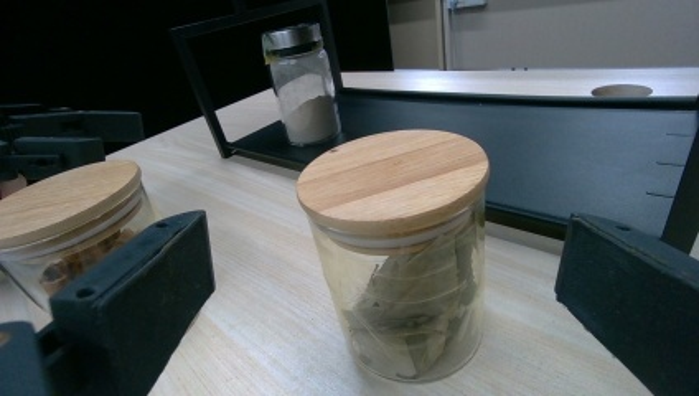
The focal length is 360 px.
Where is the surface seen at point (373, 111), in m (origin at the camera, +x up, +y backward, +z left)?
(0.108, -0.450, -0.031)

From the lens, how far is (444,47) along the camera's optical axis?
6.241 feet

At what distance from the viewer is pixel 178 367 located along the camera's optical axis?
0.178 metres

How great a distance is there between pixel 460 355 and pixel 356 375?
0.153ft

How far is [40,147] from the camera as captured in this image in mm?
222

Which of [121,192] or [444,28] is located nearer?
[121,192]

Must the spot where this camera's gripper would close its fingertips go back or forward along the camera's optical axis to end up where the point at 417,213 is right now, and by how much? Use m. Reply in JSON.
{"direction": "back", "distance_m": 0.024}

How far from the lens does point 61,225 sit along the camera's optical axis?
0.354 feet

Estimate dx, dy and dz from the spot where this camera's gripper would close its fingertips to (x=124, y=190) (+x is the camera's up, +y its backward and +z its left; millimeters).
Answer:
(9, -9, 85)

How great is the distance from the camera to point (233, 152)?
42.4 centimetres

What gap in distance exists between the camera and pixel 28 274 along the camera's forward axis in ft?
0.380

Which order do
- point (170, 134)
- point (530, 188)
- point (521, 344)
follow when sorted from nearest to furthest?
point (521, 344) < point (530, 188) < point (170, 134)

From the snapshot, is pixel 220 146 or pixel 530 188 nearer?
pixel 530 188

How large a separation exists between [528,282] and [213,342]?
16.7 centimetres

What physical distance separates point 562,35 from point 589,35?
0.103 meters

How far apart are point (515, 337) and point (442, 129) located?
24.3 centimetres

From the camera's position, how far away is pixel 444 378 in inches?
5.84

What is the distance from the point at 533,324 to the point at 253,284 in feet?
0.510

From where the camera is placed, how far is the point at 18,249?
109 mm

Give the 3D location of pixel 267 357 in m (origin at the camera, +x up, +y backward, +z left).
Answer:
(-0.078, -0.175, 0.040)

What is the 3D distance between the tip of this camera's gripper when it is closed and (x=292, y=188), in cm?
22.2

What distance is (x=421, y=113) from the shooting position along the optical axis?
16.34 inches

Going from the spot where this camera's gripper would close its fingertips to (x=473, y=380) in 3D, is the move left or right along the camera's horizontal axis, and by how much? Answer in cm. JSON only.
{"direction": "right", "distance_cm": 4.3}

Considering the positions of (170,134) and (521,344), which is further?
(170,134)

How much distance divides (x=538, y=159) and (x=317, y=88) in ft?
0.690

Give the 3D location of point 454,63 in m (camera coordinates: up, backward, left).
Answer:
(0.730, -1.942, -0.572)

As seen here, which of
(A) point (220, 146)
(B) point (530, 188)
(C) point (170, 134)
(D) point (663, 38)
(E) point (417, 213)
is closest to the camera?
(E) point (417, 213)
